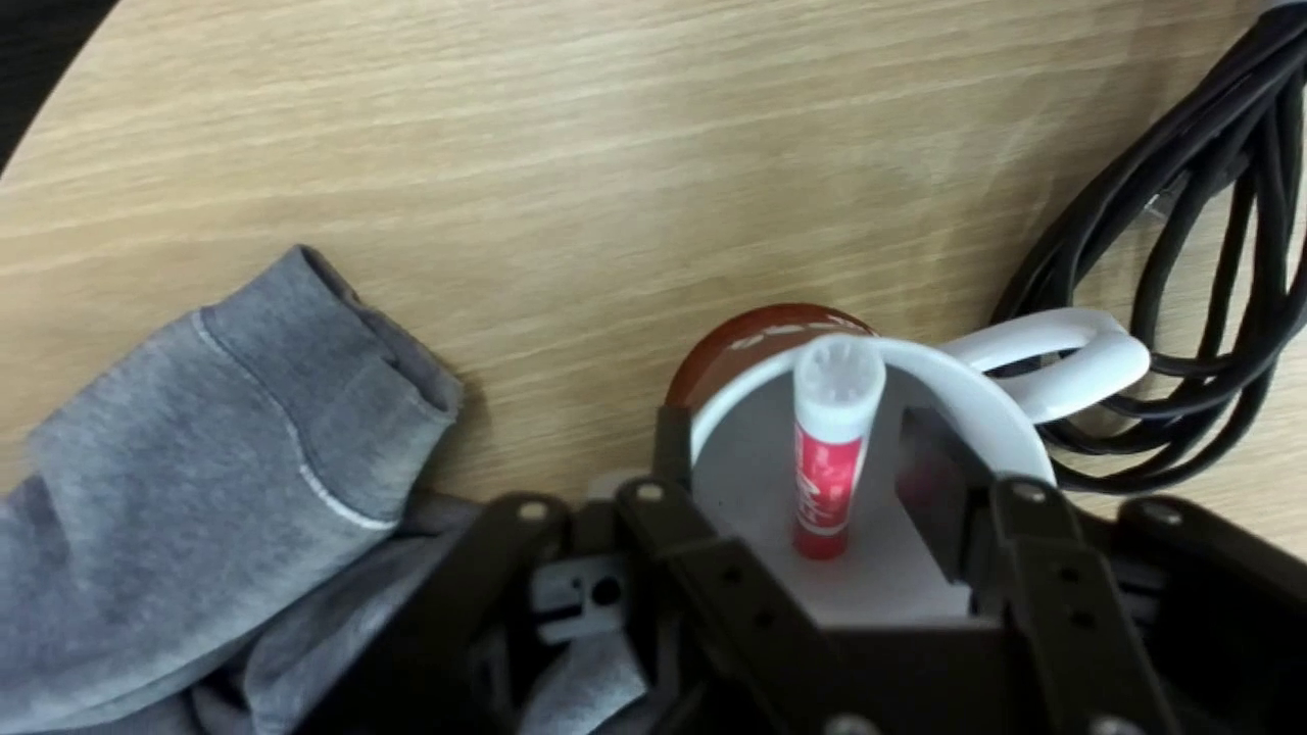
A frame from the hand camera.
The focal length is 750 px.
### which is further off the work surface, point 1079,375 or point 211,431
point 1079,375

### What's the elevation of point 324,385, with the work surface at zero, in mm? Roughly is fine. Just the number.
29

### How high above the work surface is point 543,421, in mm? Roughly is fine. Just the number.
0

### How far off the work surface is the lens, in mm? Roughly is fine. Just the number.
254

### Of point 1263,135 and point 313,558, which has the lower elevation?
point 1263,135

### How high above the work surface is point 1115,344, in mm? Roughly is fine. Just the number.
75

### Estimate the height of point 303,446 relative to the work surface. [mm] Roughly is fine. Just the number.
38

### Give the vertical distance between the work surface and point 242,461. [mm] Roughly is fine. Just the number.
37

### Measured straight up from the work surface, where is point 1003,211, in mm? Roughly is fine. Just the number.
0

